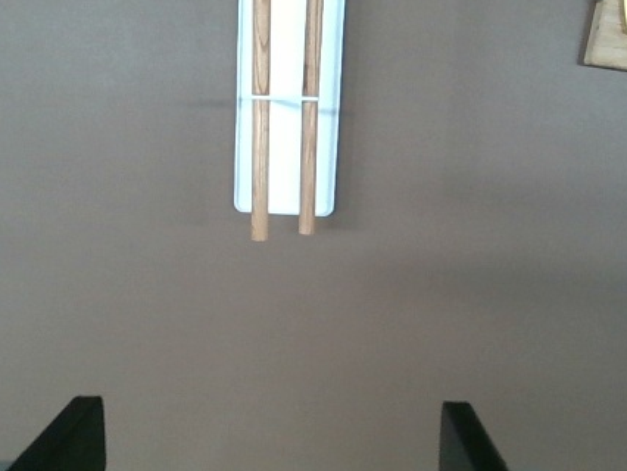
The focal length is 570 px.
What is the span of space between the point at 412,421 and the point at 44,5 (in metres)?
0.60

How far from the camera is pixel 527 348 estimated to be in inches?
25.30

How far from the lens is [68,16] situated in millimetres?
571

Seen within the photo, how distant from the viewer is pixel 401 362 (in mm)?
649

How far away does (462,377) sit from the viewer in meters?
0.65

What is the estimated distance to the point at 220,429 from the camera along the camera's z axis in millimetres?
671

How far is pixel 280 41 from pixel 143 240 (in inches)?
10.14

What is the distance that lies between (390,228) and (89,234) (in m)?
0.33

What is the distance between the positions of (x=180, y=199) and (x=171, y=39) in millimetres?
166

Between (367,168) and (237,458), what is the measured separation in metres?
0.37

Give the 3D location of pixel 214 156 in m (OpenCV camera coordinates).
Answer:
(-0.105, -0.084, 0.601)

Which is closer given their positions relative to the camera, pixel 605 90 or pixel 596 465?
pixel 605 90

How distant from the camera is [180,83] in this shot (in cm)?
58.4

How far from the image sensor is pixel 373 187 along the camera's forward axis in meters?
0.61

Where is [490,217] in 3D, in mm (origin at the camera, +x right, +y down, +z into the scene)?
(190, -20, 611)

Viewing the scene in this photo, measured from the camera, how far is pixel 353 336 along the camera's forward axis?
643 mm

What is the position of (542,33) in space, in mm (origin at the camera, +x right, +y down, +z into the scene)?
(231, -204, 568)

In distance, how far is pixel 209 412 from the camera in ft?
2.19

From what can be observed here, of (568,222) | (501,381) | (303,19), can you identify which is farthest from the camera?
(501,381)

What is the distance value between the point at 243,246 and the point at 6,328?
29.1 cm

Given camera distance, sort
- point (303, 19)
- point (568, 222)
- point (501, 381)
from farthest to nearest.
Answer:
point (501, 381) > point (568, 222) > point (303, 19)

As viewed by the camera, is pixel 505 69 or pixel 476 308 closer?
pixel 505 69

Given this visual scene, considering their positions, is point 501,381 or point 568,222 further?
point 501,381
